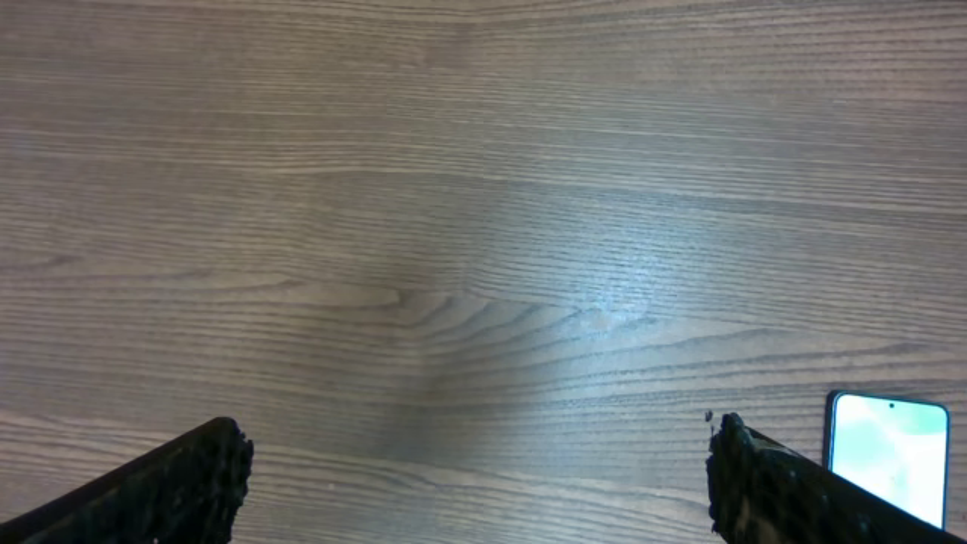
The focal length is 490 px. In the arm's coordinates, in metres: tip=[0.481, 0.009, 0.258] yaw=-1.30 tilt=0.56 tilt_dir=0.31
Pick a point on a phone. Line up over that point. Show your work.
Phone: at (887, 432)
Spot straight below the gripper: (493, 356)
Gap right in the picture ~ 0.272 m
Gap up in the picture ~ -0.049 m
Picture right, in the arm's axes = (cos(yaw), sin(yaw)) = (cos(-1.30), sin(-1.30)) = (0.267, -0.964)
Picture up, in the arm's axes = (-sin(yaw), cos(yaw)) = (0.964, 0.267)
Move = gap right * picture right + gap up * picture up = 0.272 * (0.267, -0.964) + (-0.049) * (0.964, 0.267) = (0.025, -0.275) m
Goal = tip + move = (0.481, 0.009) + (0.025, -0.275) = (0.506, -0.266) m
Distance to move = sqrt(0.025**2 + (-0.275)**2) = 0.276 m
Lined up before moving (within 0.02 m)? 0.276 >= 0.02, so no
